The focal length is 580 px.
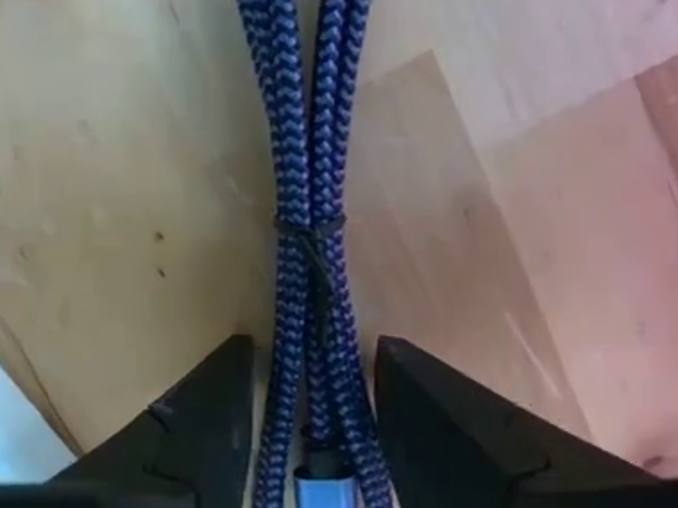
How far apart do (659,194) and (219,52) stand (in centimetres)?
8.1

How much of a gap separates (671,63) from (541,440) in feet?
0.241

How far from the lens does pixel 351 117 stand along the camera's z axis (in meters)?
0.098

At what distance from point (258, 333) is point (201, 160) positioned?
32 mm

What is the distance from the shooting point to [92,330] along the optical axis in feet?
0.321

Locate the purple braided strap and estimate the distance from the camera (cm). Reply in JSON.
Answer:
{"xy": [308, 127], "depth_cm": 9.4}

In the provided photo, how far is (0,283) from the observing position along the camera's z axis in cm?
9.4

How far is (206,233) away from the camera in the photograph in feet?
0.322

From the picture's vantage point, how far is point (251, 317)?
0.337 feet

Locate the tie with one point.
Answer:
[308,331]

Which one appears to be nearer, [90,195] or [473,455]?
[473,455]

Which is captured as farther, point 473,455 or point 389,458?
point 389,458

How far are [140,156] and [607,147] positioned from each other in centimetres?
8.0

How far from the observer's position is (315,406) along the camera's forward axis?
10.3cm

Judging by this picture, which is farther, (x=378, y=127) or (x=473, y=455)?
(x=378, y=127)

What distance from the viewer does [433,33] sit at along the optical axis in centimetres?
9.8

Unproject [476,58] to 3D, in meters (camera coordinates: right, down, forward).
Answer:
(0.022, -0.032, 0.100)

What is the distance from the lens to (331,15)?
90 millimetres

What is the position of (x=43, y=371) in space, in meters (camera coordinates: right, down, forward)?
(-0.053, 0.021, 0.098)
